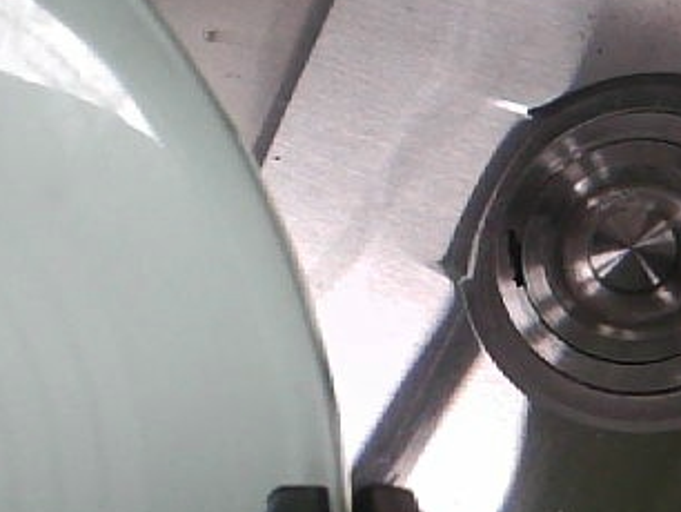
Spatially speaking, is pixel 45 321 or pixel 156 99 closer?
pixel 156 99

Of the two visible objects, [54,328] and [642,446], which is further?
[642,446]

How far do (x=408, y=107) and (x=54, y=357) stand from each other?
1.042 ft

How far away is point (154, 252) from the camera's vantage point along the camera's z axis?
0.485ft

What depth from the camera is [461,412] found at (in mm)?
419

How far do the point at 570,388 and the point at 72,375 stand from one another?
280 mm

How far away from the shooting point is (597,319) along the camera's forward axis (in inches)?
15.96

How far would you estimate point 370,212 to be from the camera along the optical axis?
45.0 cm

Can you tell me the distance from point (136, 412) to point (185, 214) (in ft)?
0.097

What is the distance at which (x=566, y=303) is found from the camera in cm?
41.2

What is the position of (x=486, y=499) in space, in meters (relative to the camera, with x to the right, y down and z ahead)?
(0.054, 0.091, 0.406)

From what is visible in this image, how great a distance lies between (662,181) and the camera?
0.404 metres

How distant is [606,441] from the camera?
0.392 m

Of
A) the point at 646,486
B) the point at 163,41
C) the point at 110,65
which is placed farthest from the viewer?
the point at 646,486

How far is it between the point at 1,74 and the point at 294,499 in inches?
3.06

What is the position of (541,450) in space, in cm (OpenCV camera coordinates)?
(7.4, 7.2, 40.2)

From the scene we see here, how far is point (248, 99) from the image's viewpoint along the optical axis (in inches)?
18.36
